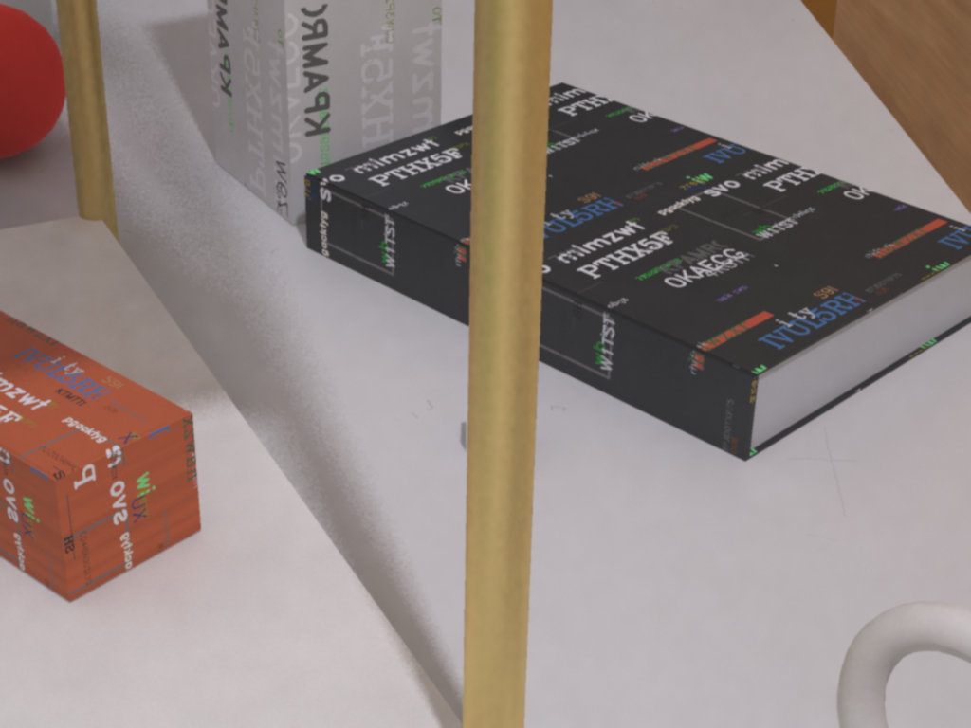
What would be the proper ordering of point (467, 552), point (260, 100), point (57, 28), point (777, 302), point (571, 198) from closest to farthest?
point (467, 552)
point (777, 302)
point (571, 198)
point (260, 100)
point (57, 28)

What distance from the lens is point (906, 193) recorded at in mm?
706

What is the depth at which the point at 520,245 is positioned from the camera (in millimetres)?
317

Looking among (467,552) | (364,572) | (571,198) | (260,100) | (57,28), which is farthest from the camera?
(57,28)

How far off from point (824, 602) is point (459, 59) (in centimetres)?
43.8

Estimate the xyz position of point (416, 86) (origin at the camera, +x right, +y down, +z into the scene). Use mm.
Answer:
(-27, -107, 670)

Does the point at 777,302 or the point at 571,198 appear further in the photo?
the point at 571,198

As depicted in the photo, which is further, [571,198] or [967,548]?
[571,198]

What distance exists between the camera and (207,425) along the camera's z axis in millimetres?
512

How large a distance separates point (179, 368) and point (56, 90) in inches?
8.35

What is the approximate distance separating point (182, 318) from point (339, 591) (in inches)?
7.38

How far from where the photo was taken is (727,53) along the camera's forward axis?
0.851 metres

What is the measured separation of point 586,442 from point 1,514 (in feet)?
0.593

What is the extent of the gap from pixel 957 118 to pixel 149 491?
654 millimetres

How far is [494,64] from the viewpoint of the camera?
0.987ft

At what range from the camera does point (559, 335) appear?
56.7 centimetres

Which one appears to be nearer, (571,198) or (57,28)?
(571,198)

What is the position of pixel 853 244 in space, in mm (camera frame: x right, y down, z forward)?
(126, -41, 592)

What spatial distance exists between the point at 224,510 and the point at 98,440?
5.3cm

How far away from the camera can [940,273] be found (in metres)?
0.582

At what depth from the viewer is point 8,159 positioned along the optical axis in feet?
2.358

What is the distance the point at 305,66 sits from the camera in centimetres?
64.0

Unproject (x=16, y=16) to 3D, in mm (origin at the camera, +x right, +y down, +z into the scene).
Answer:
(-189, -140, 697)
